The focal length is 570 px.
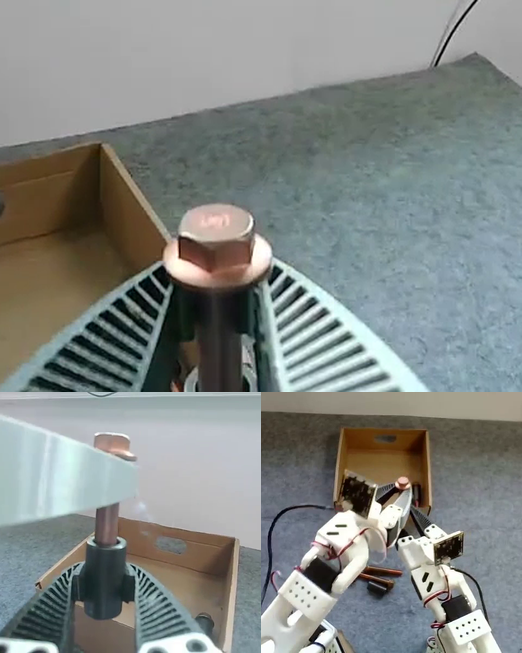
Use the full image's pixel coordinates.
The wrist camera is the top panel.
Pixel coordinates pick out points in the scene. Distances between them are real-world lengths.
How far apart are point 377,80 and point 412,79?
0.046 m

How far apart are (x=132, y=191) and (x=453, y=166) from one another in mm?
327

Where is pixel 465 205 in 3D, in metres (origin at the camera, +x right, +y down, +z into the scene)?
(0.172, 0.008, 0.494)

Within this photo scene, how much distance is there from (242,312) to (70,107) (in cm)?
38.6

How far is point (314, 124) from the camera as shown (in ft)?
1.846

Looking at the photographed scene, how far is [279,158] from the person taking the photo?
0.508 m

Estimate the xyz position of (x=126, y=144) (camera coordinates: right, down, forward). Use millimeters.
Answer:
(-115, -44, 485)

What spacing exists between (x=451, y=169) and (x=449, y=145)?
0.043 metres

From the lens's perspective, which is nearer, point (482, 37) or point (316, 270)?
point (316, 270)

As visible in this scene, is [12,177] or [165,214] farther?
[165,214]

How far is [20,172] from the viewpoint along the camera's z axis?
0.350 m

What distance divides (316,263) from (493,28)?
0.468 metres

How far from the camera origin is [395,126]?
58.3 cm

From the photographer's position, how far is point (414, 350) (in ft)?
1.200

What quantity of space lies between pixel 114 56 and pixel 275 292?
0.382 meters

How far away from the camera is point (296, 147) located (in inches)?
20.64

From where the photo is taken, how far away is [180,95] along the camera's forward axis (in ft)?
1.688

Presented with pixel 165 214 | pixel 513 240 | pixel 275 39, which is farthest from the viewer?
pixel 275 39

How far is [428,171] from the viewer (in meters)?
0.528

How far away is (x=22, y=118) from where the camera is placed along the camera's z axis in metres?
0.441

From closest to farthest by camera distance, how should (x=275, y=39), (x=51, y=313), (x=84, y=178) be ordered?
(x=51, y=313) < (x=84, y=178) < (x=275, y=39)

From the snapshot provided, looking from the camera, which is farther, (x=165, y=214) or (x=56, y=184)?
(x=165, y=214)

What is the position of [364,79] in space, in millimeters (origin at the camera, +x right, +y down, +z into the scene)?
(117, -131, 649)
